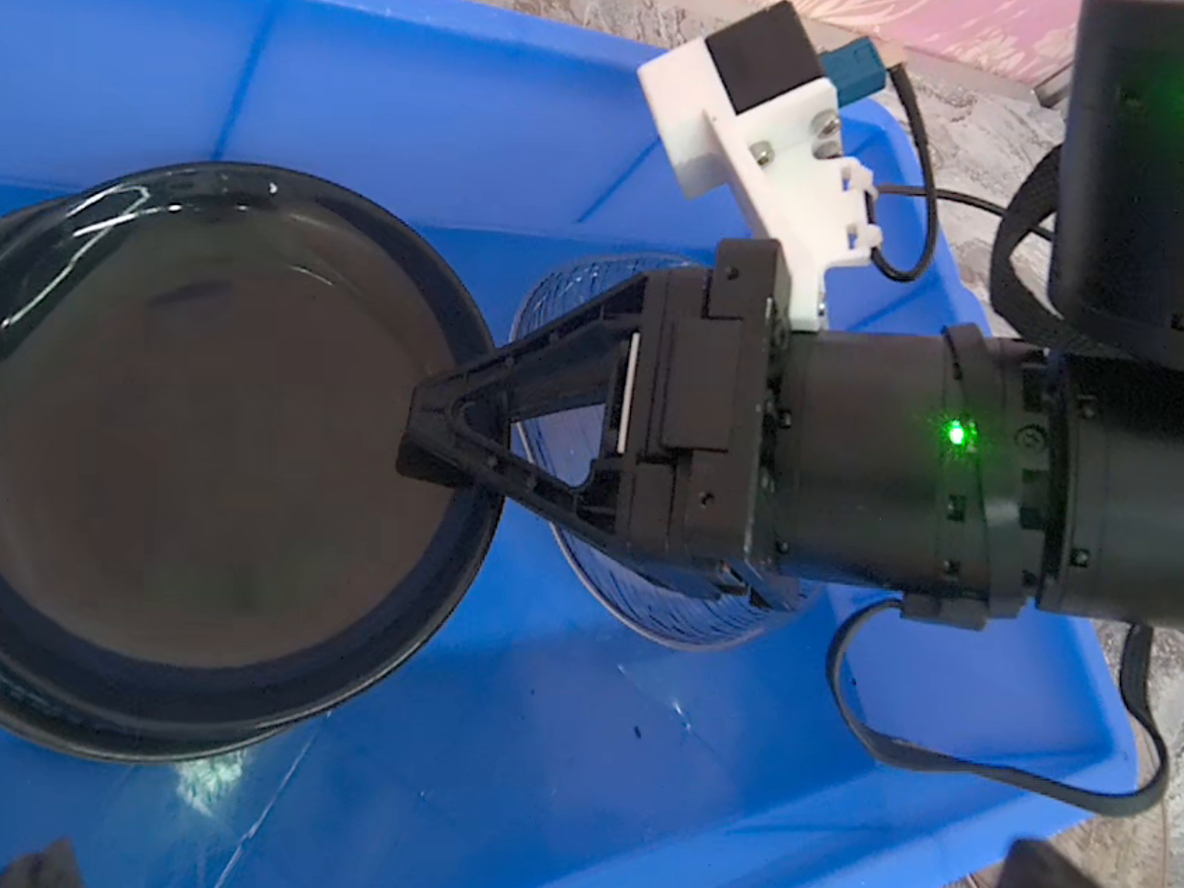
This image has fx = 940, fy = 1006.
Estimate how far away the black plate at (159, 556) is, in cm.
23.0
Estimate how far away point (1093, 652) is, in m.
0.310
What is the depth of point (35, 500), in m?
0.227
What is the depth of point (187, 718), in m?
0.219
